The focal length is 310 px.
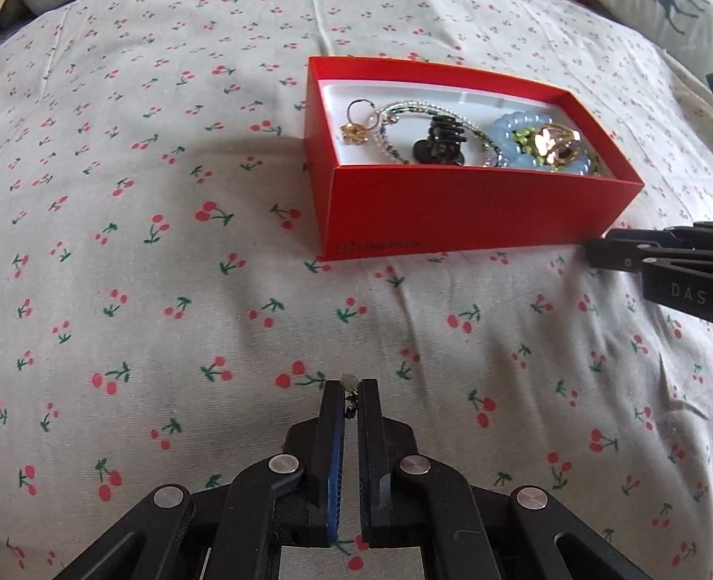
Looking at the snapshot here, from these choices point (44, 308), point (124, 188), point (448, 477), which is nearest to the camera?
point (448, 477)

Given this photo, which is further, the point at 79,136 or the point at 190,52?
the point at 190,52

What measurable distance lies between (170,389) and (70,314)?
0.223ft

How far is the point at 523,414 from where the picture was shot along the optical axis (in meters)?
0.142

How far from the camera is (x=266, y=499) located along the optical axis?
2.54 inches

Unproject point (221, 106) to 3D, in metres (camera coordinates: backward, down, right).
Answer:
(-0.215, -0.124, -0.091)

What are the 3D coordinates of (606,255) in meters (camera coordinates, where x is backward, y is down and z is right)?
(-0.178, -0.020, 0.146)

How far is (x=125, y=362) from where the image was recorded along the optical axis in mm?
130

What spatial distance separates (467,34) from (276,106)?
247mm

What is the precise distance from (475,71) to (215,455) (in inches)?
9.34

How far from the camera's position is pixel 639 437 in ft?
0.438

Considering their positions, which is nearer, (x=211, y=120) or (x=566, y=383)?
(x=566, y=383)

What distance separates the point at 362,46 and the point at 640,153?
11.27 inches

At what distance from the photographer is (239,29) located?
0.274 meters

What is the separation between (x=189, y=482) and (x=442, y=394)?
0.347 feet

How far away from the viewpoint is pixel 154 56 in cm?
24.3

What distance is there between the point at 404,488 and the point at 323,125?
13.4 cm

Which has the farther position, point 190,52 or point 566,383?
point 190,52

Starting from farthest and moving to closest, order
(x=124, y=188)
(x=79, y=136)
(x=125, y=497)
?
(x=79, y=136)
(x=124, y=188)
(x=125, y=497)

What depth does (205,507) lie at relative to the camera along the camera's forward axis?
6.5 cm

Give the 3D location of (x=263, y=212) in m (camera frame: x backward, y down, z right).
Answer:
(-0.174, -0.038, -0.046)

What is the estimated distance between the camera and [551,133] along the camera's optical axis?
0.189 metres

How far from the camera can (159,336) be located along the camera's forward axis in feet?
0.450
